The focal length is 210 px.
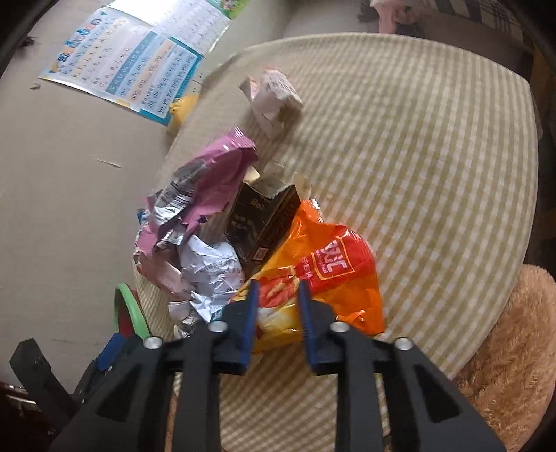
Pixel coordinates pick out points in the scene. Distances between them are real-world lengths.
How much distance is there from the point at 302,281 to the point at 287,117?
0.566 feet

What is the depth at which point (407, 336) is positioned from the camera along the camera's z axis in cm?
11.1

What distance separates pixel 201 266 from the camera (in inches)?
6.68

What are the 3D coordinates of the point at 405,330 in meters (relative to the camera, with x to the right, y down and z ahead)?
(0.084, 0.063, 0.113)

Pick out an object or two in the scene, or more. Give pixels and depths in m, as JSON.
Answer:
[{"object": "orange snack bag", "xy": [334, 278], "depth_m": 0.116}, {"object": "dark box", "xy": [264, 223], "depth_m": 0.169}, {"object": "pale folded carton", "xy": [275, 97], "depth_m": 0.176}]

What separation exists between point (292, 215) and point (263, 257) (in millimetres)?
44

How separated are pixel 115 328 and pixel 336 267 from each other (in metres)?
0.620

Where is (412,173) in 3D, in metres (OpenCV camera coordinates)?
(0.097, -0.044, 0.128)

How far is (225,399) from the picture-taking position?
19.1cm

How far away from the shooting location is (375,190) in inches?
5.66

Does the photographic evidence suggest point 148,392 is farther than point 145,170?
No

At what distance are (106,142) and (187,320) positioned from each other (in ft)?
2.098

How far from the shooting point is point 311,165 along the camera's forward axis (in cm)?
18.0

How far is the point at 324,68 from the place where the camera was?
0.620 ft

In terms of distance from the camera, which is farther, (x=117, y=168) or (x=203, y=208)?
(x=117, y=168)

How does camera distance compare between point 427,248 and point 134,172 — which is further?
point 134,172

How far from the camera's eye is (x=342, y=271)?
0.115 metres

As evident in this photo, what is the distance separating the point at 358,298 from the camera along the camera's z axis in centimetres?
11.0
